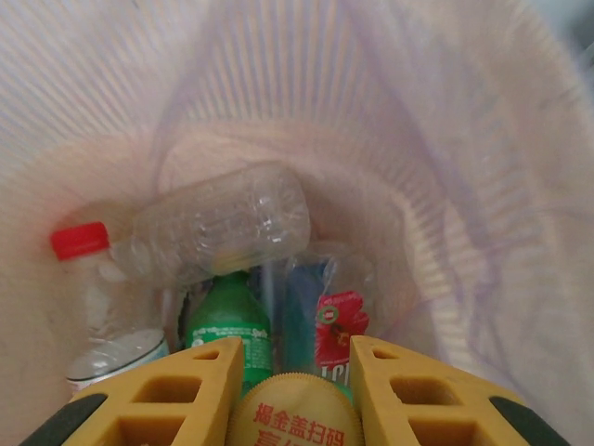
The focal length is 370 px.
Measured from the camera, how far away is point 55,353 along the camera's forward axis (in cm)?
23.3

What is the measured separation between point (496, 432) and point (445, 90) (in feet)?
0.302

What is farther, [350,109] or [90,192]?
[90,192]

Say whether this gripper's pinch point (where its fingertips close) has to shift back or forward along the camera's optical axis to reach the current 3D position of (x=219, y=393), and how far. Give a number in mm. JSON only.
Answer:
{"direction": "back", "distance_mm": 29}

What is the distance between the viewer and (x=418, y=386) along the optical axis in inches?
2.85

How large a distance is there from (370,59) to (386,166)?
6.2cm

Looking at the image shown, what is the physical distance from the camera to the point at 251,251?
9.19 inches

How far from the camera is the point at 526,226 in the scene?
0.097 m

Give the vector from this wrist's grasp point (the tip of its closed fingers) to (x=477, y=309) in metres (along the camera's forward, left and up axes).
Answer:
(0.029, -0.061, 0.004)

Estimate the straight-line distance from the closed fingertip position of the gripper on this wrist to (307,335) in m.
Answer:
0.156

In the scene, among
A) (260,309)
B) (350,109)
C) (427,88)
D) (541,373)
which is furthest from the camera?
(260,309)

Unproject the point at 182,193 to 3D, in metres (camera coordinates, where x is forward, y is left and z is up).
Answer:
(0.253, 0.078, 0.019)

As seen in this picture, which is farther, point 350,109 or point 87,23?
point 350,109

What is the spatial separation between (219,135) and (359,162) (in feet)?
0.260

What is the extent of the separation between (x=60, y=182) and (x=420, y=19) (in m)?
0.203

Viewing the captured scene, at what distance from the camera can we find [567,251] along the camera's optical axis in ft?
0.283

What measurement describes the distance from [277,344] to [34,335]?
0.524 ft

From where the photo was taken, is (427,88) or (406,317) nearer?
(427,88)

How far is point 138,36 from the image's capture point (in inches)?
5.36

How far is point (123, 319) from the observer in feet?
0.834

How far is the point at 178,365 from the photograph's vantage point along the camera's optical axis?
74 mm

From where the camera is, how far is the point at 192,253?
24.3 centimetres

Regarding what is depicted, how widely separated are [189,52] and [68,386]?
0.227 metres

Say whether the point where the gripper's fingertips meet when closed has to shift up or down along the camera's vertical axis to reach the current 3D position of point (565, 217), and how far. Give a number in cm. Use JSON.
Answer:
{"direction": "up", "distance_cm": 3.5}

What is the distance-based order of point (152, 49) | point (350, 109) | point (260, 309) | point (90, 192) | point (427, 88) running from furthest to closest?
point (260, 309) > point (90, 192) > point (350, 109) > point (152, 49) > point (427, 88)

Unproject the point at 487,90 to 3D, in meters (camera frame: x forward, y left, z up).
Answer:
(0.101, -0.054, 0.036)

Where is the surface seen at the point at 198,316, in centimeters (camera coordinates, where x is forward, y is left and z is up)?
(25.8, 6.8, -6.7)
